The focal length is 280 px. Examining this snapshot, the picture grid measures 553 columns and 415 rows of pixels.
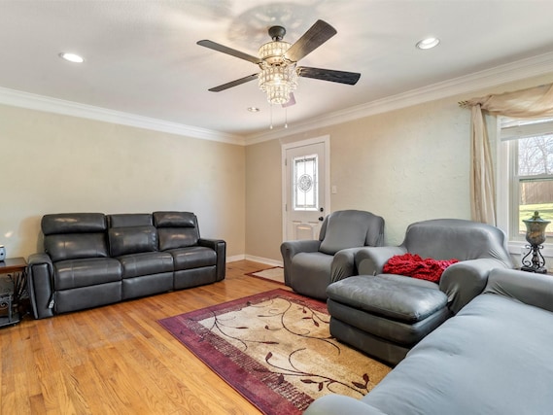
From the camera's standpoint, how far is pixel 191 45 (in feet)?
7.58

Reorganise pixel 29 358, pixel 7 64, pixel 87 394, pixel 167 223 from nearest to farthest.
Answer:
pixel 87 394, pixel 29 358, pixel 7 64, pixel 167 223

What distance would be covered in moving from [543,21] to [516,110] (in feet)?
2.64

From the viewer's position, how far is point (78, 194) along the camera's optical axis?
3825 mm

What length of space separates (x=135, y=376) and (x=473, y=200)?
3364mm

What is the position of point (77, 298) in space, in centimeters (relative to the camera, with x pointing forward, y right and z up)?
(297, -210, -97)

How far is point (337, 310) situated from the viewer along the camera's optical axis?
2.19 meters

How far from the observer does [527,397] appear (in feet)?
2.96

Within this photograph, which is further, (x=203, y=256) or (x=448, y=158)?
(x=203, y=256)

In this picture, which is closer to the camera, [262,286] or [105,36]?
[105,36]

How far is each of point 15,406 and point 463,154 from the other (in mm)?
4136

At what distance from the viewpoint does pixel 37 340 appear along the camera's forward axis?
7.74 feet

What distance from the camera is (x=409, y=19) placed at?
1.99 meters

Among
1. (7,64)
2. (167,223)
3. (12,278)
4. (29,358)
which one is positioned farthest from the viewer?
(167,223)

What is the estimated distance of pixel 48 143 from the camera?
11.8ft

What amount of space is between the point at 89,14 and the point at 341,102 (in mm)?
2770

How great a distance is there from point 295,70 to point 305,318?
7.28ft

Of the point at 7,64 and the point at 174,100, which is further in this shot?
the point at 174,100

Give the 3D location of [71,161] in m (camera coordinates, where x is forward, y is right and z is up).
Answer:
(3.77, -2.75, 0.61)

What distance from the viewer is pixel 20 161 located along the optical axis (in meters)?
3.42

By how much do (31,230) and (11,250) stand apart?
286 millimetres

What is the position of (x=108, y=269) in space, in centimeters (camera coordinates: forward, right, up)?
(317, -190, -70)

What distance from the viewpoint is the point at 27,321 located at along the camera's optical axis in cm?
276
